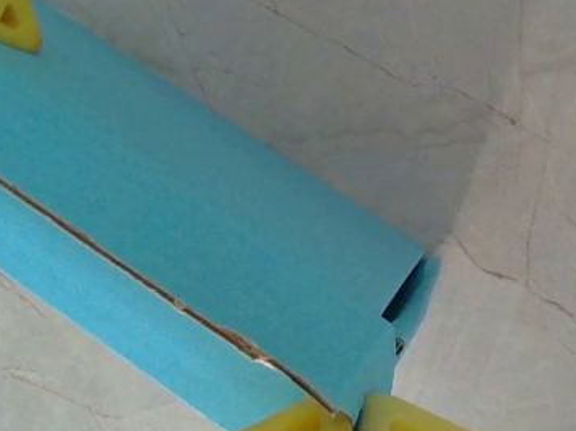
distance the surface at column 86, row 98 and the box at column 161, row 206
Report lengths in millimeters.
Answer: about 38 mm
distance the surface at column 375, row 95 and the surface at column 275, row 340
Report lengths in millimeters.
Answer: about 146 mm
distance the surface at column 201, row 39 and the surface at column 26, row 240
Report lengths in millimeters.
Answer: about 152 mm
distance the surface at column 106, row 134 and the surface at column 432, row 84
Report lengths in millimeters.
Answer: about 130 mm
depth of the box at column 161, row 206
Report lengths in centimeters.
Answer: about 11.8 cm
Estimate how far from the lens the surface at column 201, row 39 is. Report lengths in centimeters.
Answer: about 24.5 cm
